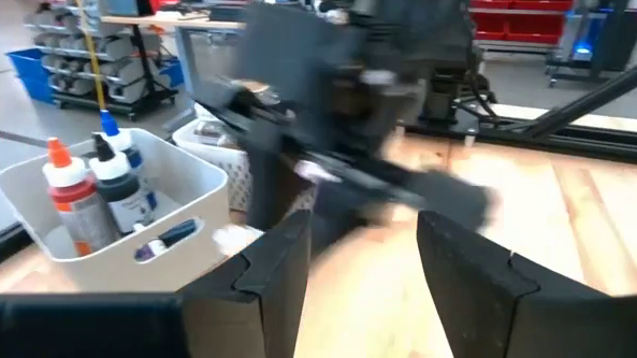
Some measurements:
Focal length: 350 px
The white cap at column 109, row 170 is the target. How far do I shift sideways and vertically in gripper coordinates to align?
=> Left: 21.0 cm, down: 5.1 cm
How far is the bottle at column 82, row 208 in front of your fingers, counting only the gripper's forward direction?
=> 18.1 cm
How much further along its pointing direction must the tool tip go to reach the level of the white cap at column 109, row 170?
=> 18.9 cm
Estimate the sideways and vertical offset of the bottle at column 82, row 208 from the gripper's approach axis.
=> Left: 23.7 cm, down: 8.4 cm
